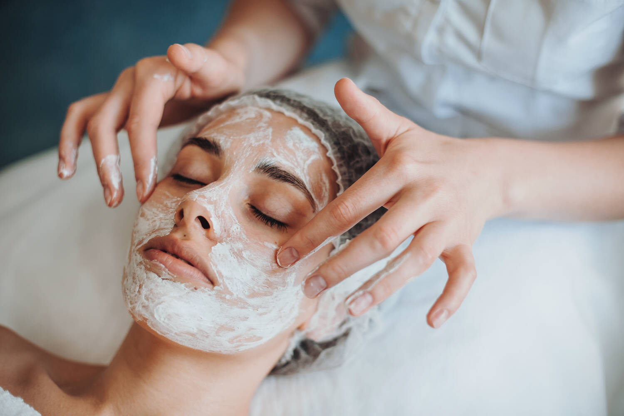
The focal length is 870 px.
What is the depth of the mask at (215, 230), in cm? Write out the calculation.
Edge pixels: (232, 109), (231, 353)
True size: about 16.1 cm
Size in pixels = sqrt((232 - 231)^2 + (353 - 109)^2) = 244 px
Distance from the camera = focal length * true size / size in pixels = 870 * 16.1 / 244 = 57.4 cm
